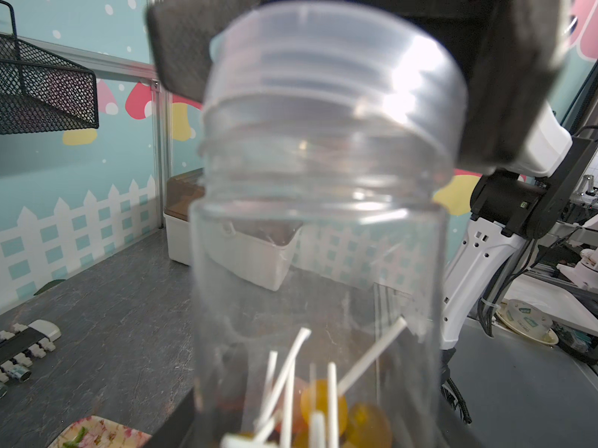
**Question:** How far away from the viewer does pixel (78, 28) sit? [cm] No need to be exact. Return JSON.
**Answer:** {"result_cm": 52}

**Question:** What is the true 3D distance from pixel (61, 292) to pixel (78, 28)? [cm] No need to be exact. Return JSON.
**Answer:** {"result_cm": 50}

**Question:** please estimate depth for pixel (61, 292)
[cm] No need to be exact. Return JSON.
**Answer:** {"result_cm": 55}

